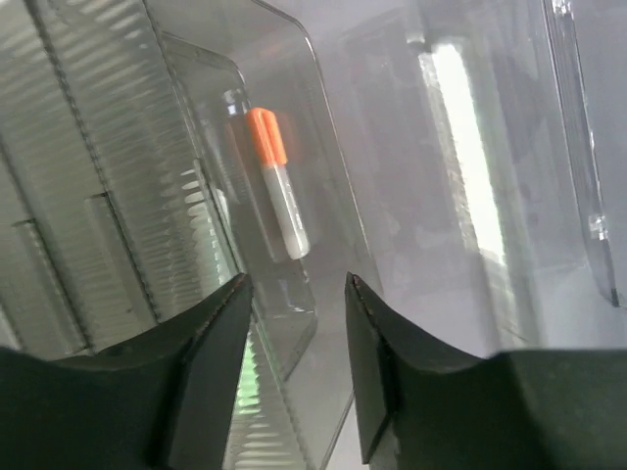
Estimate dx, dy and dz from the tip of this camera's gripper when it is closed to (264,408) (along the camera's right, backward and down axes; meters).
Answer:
(-0.016, -0.023, 0.059)

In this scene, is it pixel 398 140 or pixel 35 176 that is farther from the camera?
pixel 398 140

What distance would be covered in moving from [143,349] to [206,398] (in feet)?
0.068

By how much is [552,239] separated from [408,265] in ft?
0.370

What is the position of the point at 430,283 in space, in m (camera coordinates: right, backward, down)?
(0.102, -0.335, 0.037)

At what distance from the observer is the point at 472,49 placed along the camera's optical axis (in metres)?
0.280

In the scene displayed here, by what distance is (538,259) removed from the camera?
0.298 metres

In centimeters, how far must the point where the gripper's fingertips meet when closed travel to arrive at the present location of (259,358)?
4.2

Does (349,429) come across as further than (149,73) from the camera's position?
Yes

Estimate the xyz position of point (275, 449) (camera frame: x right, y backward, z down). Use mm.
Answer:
(-18, -176, 97)

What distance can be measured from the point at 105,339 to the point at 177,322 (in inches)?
4.80

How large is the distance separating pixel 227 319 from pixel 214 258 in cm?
5.5

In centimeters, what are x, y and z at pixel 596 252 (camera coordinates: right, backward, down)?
(20.4, -27.4, 0.8)

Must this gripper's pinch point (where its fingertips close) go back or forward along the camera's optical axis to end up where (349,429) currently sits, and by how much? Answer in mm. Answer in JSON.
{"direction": "forward", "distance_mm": 60}

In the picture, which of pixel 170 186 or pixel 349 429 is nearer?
pixel 170 186

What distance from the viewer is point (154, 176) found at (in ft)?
0.509

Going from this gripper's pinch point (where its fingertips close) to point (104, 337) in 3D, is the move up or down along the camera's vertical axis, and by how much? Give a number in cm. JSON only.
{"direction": "down", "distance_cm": 3.2}

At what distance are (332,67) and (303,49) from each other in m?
0.028

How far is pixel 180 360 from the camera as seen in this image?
72mm

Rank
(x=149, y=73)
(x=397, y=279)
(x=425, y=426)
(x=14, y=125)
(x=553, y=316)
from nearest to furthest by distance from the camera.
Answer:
(x=425, y=426), (x=149, y=73), (x=14, y=125), (x=553, y=316), (x=397, y=279)

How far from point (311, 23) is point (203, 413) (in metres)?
0.312

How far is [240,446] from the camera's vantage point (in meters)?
0.182

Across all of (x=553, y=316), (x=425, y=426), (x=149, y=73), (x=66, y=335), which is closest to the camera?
(x=425, y=426)

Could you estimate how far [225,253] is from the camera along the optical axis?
15.7 cm

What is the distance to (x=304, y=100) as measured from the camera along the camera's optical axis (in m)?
0.328

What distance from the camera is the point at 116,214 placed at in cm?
16.6

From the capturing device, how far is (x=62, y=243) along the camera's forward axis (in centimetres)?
18.0
